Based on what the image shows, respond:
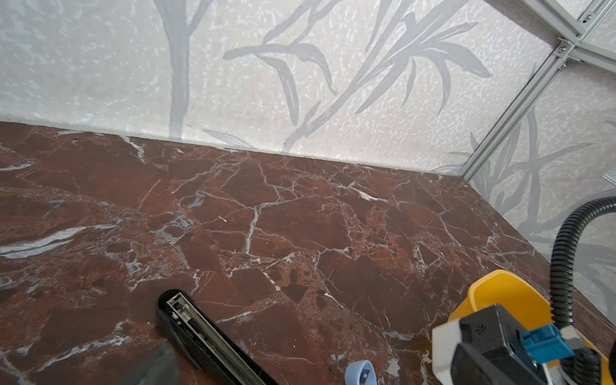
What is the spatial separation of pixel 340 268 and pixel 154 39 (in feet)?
1.266

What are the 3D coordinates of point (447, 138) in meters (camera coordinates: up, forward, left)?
(0.135, 0.755, -0.381)

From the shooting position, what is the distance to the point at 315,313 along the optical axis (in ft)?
1.015

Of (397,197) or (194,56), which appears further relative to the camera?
(397,197)

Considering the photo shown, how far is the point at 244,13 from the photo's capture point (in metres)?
0.409

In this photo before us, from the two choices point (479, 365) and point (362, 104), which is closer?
point (479, 365)

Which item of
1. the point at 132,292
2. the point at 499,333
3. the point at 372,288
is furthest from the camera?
the point at 372,288

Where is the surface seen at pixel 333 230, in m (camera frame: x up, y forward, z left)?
(-0.055, 0.424, -0.039)

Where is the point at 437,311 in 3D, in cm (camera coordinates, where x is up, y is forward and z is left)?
(-15.6, 37.9, -18.0)

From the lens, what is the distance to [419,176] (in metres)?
0.695

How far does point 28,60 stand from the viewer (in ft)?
1.170

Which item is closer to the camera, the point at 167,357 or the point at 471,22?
the point at 167,357

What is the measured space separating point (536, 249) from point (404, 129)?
456 mm

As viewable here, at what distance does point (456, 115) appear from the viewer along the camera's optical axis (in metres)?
0.709

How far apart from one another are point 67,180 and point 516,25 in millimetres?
835

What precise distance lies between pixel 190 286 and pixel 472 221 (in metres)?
0.604

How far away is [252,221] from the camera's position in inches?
14.94

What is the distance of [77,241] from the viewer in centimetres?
27.4

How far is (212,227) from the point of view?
346mm

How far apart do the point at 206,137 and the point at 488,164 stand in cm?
78.5

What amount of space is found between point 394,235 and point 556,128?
56.2 centimetres

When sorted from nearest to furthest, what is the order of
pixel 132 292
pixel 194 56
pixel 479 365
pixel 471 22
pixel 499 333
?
1. pixel 479 365
2. pixel 499 333
3. pixel 132 292
4. pixel 194 56
5. pixel 471 22

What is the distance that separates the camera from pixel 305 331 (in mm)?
290
